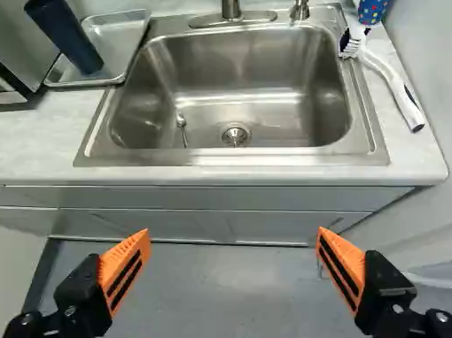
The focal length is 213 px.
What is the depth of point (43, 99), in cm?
56.1
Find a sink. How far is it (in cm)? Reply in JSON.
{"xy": [242, 71], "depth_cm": 70.6}
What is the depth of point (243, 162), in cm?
41.7
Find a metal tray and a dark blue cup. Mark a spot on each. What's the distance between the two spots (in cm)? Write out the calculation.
Metal tray: pixel (132, 44), depth: about 62.2 cm
Dark blue cup: pixel (63, 31), depth: about 47.9 cm
Offset in the image plane: about 11.2 cm
Depth offset = 62.2 - 47.9 = 14.3 cm
Straight-line distance = sqrt(offset in the image plane^2 + depth offset^2) = sqrt(11.2^2 + 14.3^2) = 18.2 cm
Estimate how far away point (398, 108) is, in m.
0.429
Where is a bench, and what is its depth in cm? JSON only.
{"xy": [19, 146], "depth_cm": 50.0}
